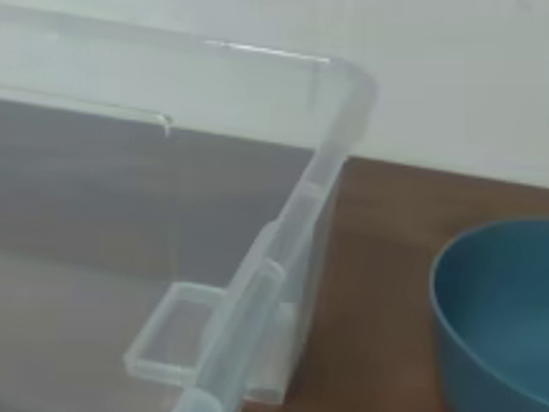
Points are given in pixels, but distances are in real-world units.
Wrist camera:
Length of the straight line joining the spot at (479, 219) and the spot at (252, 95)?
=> approximately 211 mm
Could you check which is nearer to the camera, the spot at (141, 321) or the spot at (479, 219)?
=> the spot at (141, 321)
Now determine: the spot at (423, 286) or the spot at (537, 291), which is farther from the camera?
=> the spot at (423, 286)
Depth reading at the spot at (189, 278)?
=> approximately 434 mm
